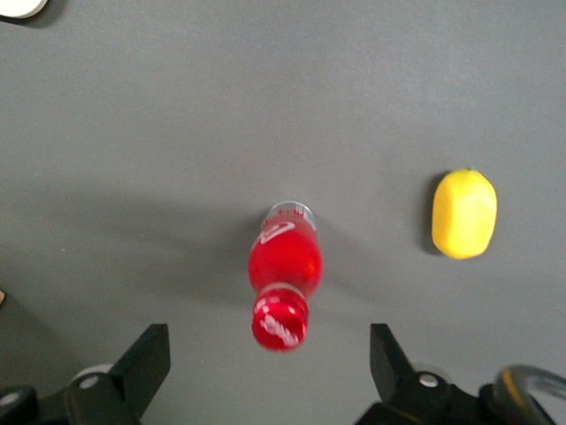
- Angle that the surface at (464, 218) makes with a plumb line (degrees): 75
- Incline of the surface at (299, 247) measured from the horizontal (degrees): 73
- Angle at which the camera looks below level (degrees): 77
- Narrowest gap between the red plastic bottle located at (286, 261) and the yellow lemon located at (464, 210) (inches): 4.4
